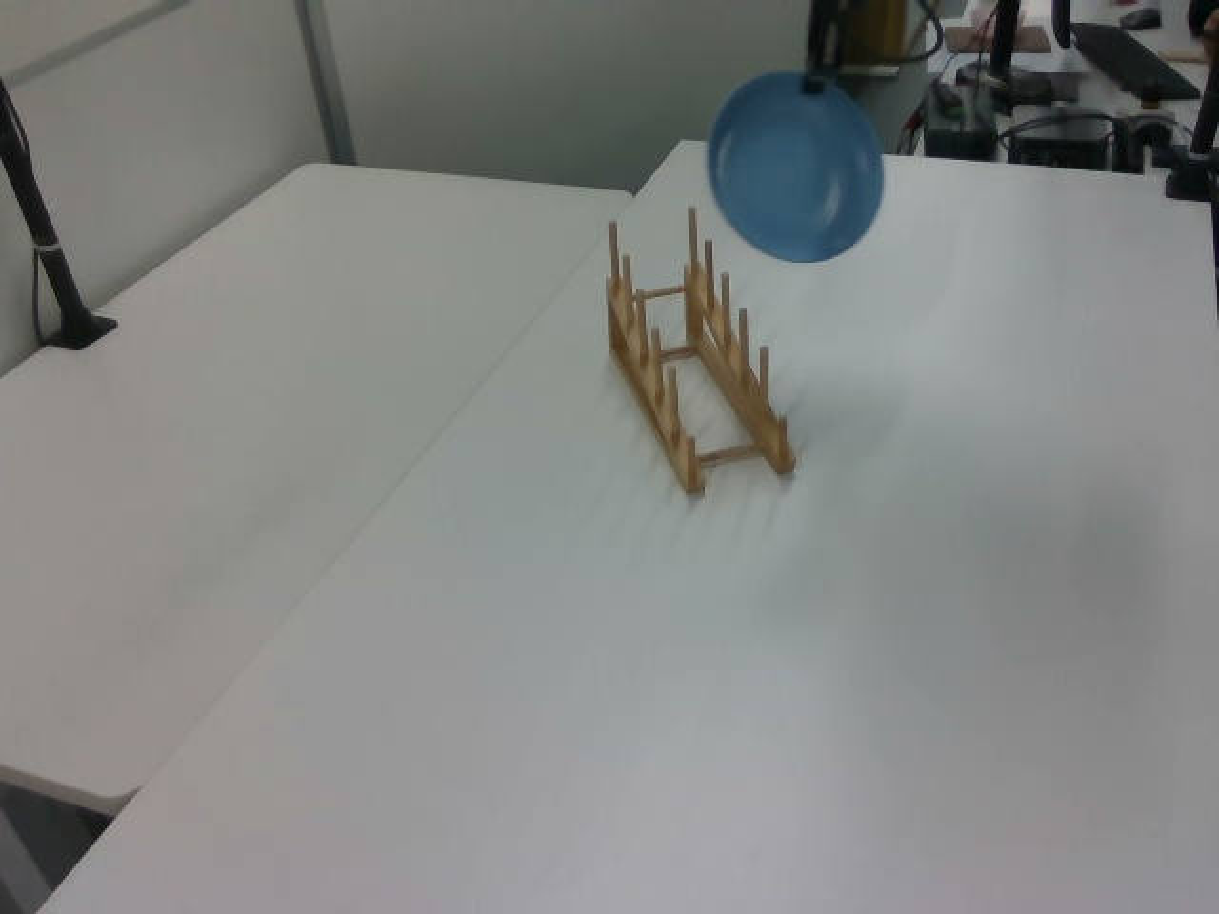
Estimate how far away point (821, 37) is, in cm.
109.6
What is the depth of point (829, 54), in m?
1.093
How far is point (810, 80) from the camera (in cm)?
117.6
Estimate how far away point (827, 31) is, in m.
1.090
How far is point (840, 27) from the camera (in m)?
1.083
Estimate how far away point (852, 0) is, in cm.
106.0
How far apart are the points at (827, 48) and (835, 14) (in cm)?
3.2
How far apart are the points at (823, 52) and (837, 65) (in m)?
0.019
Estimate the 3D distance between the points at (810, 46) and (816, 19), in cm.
3.4
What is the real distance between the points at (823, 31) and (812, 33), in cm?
3.4
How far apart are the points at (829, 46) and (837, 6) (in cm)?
3.8
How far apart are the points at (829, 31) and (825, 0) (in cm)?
3.3
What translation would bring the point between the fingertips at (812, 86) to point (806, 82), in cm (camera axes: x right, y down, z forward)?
-0.8, 0.1, -1.4
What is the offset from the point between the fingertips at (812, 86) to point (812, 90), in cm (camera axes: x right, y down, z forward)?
-0.3, 0.9, -1.5
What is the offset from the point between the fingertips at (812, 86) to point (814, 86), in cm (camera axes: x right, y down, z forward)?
-0.1, 0.6, -1.7
